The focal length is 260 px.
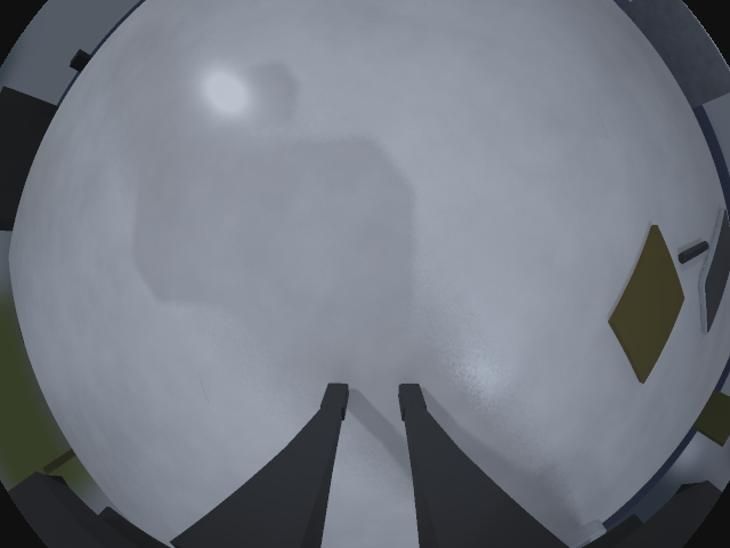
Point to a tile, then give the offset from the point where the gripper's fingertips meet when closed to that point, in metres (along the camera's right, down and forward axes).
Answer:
[645, 306], offset (0.170, -0.032, -0.015)

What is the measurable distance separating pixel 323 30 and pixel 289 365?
7.16 inches

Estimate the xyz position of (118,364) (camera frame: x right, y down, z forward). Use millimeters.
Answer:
(-186, 68, 125)

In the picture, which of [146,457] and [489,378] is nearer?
[489,378]

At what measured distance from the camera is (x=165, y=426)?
12.5 cm

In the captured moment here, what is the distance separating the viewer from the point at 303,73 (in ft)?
0.340

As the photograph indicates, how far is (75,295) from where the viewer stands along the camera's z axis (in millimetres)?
126

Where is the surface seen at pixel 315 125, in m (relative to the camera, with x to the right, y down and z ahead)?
(-0.023, -0.069, 0.105)

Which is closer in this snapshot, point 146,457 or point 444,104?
point 444,104

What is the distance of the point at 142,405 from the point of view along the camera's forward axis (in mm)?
126

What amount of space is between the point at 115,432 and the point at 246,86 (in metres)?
0.311

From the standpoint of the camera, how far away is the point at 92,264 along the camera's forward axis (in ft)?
0.397

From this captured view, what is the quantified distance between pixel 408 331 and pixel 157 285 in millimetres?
139

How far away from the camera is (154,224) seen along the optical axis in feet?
0.375

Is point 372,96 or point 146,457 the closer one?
point 372,96

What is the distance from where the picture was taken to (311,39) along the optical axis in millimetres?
102

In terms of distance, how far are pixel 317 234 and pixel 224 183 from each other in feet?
0.185

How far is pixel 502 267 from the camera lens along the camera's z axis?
10.5cm
